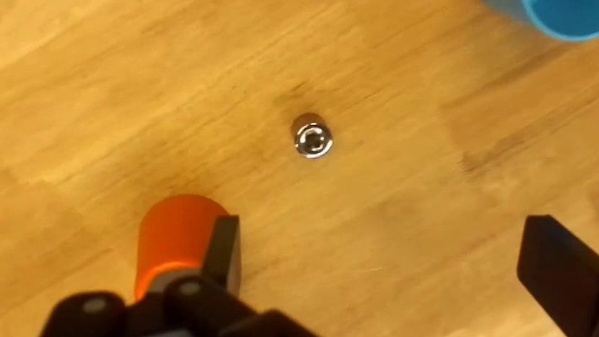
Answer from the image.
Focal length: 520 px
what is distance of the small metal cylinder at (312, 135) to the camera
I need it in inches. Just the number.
14.8
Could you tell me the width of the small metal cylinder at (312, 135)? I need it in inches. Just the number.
1.0
